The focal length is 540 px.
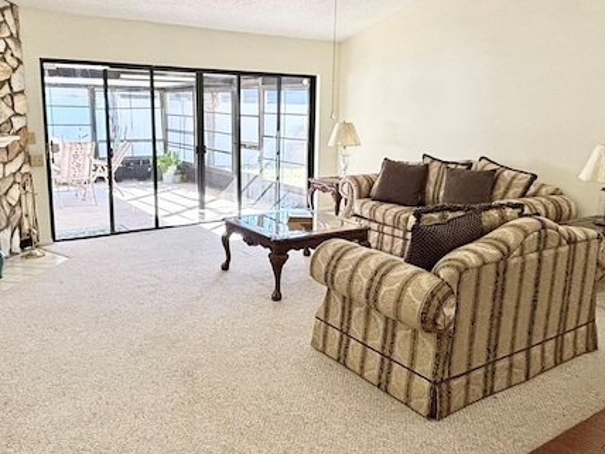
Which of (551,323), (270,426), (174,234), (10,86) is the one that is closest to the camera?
(270,426)

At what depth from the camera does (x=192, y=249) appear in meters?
5.53

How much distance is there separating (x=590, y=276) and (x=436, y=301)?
1295mm

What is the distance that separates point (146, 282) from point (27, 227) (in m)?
1.84

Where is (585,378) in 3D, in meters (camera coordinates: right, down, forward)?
(1.56, 0.83, 3.00)

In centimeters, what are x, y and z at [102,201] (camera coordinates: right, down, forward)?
(-240, -31, 648)

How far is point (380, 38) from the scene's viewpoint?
6699mm

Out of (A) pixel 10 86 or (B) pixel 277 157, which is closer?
(A) pixel 10 86

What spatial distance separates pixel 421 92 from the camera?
6251 millimetres

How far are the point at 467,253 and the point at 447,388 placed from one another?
65 cm

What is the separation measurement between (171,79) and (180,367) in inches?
165

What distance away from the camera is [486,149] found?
562 cm

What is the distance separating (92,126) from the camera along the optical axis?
592cm

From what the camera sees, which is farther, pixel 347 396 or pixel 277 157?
pixel 277 157

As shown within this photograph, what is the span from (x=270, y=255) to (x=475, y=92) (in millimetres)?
3045

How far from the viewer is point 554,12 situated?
15.8 feet

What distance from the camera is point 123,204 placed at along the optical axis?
6.61 meters

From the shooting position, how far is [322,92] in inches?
294

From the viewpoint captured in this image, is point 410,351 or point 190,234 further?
point 190,234

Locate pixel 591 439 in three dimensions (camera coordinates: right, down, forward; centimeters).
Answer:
(131, 96, 247)

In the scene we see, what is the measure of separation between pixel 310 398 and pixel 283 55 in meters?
5.25

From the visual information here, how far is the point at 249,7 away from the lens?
5738mm

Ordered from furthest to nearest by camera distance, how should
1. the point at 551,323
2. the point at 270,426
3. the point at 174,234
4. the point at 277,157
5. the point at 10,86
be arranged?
the point at 277,157
the point at 174,234
the point at 10,86
the point at 551,323
the point at 270,426
